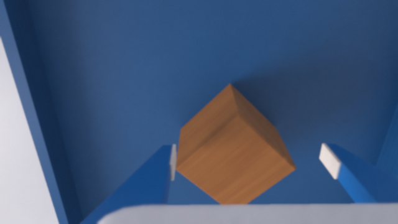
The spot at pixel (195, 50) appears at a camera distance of 0.16 m.
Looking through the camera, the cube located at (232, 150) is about 0.14 m away.
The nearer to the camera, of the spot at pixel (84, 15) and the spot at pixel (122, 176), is the spot at pixel (84, 15).
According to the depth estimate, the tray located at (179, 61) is 0.17 m from the camera.
